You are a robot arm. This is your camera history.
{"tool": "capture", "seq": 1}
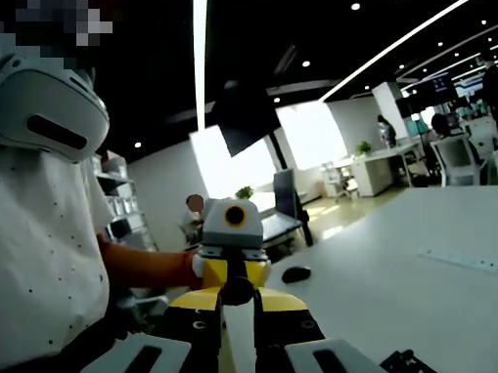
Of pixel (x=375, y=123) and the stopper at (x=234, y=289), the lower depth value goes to the stopper at (x=234, y=289).
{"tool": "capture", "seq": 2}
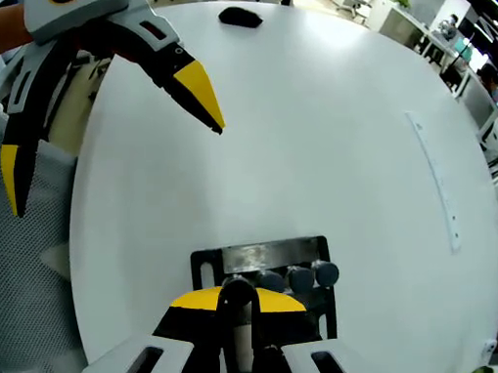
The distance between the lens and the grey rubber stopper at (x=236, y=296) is eleven centimetres.
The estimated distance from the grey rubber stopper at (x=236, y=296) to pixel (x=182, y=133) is nineteen centimetres.
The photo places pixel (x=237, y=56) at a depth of thirty centimetres.
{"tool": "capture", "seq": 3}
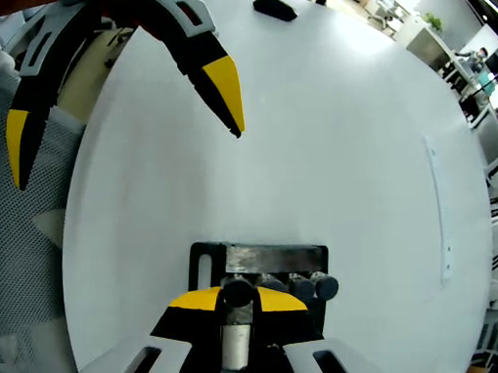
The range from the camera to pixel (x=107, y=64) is one hundred one centimetres.
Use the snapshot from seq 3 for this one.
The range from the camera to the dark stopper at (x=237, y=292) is eleven centimetres.
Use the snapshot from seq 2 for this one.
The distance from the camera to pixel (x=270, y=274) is thirteen centimetres.
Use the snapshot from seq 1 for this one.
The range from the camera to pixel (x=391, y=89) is four hundred thirty-nine centimetres.
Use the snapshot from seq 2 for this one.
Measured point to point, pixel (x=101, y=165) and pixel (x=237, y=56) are twenty-seven centimetres apart.
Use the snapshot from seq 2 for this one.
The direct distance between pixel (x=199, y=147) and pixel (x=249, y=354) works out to twenty-two centimetres.
